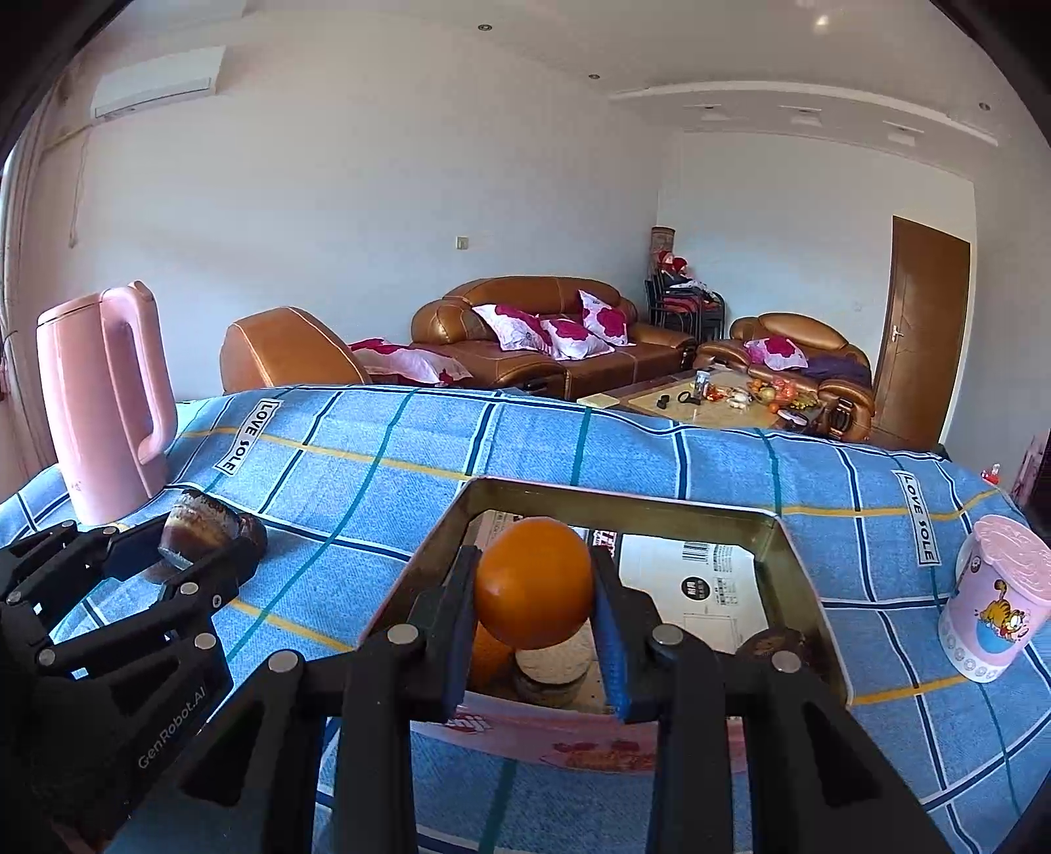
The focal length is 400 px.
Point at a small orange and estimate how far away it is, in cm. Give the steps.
Pixel: (534, 585)
Edge pixels: (475, 583), (592, 583)
Span in the image = 592 - 475 = 117 px
Physical span ≈ 3.1 cm
Depth = focal length * physical span / span in the image = 400 * 3.1 / 117 = 10.6 cm
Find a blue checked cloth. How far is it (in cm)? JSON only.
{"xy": [348, 475], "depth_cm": 30.0}
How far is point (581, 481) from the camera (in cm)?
28.7
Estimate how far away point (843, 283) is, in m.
2.709
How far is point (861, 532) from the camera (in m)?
0.230
